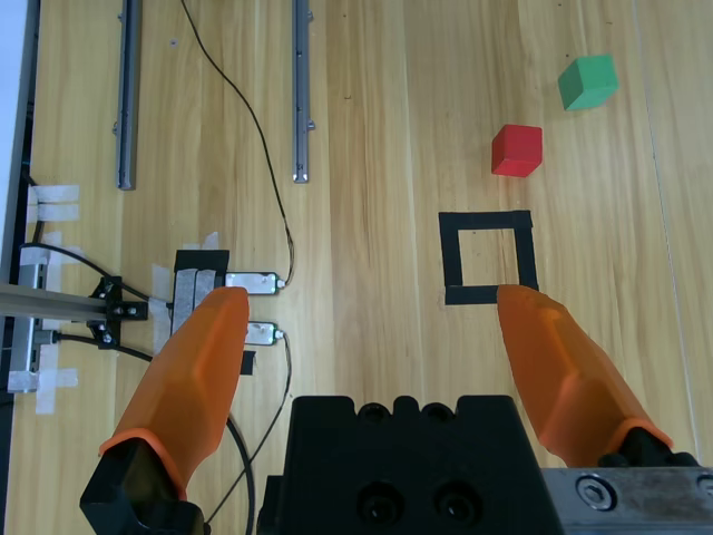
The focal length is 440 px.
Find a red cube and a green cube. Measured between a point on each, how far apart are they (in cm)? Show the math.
Red cube: pixel (516, 144), depth: about 45.2 cm
Green cube: pixel (587, 83), depth: about 46.3 cm
Difference across the image: about 10.8 cm
Depth difference = 46.3 - 45.2 = 1.1 cm
Total distance = sqrt(difference across the image^2 + depth difference^2) = sqrt(10.8^2 + 1.1^2) = 10.9 cm
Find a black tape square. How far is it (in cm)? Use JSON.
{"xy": [451, 222], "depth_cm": 47.9}
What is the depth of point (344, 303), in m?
0.463
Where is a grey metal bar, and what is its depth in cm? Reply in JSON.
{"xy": [127, 116], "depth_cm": 46.7}
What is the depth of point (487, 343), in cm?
46.2
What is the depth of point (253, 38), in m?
0.501
